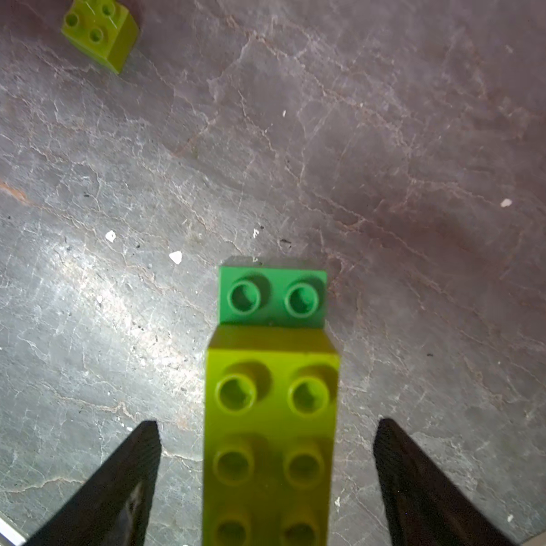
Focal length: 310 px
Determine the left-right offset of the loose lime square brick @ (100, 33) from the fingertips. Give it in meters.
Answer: 0.103 m to the left
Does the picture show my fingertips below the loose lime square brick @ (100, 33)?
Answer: yes
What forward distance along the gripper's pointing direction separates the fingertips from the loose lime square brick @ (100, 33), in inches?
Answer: 6.5 in
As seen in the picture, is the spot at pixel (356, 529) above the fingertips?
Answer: no
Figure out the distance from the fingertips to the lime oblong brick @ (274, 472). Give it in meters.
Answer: 0.025 m
